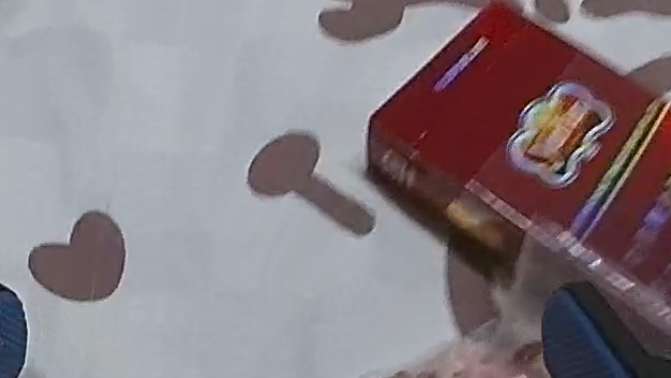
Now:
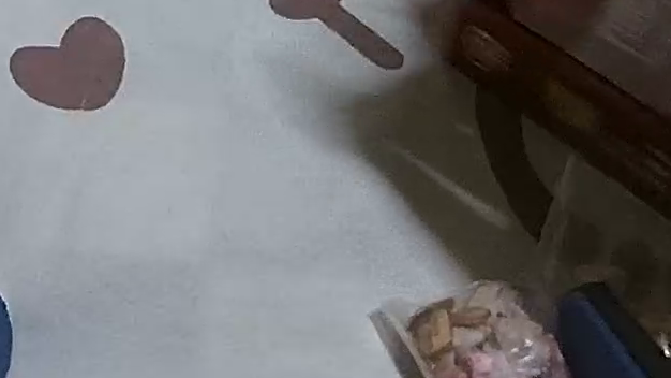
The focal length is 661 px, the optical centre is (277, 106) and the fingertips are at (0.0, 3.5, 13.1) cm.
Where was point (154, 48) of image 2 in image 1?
[150, 237]
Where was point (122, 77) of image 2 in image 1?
[124, 267]
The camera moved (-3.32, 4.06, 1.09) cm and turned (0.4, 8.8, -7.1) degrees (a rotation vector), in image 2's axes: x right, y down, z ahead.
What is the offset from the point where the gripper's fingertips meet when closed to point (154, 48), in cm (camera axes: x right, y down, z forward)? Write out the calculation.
Match in image 1: (150, 237)
Lens distortion: small
Without the rotation = (150, 237) rotated by (-0.4, -8.8, 7.1) degrees = (24, 224)
Disparity in y = 224 - 48 = 176 px
Pixels from centre = 224 - 106 = 118 px
Depth = (focal length × move down - pixels from centre × move ahead) / disparity = (661 × 4.06 - 118 × 1.09) / 176 = (2683.66 - 128.62) / 176 = 2555.04 / 176 = 14.5 cm
Right of the camera = (x - centre x) × depth / focal length = (154 - 277) × 14.5 / 661 = -2.7 cm
Down from the camera = (y - centre y) × depth / focal length = (48 - 106) × 14.5 / 661 = -1.3 cm
From the fingertips = (right, down, depth) - fingertips = (-2.7, -1.3, 14.5) - (0.0, 3.5, 13.1) = (-2.7, -4.8, 1.4) cm
If I closed now, would that point be between the fingertips? no
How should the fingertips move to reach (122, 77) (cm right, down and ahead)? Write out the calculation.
Match in image 1: (124, 267)
Lens distortion: small
Without the rotation = (124, 267) rotated by (-0.4, -8.8, 7.1) degrees = (-8, 253)
Disparity in y = 253 - 77 = 176 px
Pixels from centre = 253 - 106 = 147 px
Depth = (focal length × move down - pixels from centre × move ahead) / disparity = (661 × 4.06 - 147 × 1.09) / 176 = (2683.66 - 160.23) / 176 = 2523.43 / 176 = 14.3 cm
Right of the camera = (x - centre x) × depth / focal length = (122 - 277) × 14.3 / 661 = -3.4 cm
Down from the camera = (y - centre y) × depth / focal length = (77 - 106) × 14.3 / 661 = -0.6 cm
From the fingertips = (right, down, depth) - fingertips = (-3.4, -0.6, 14.3) - (0.0, 3.5, 13.1) = (-3.4, -4.1, 1.2) cm
If I closed now, would that point be between the fingertips? no
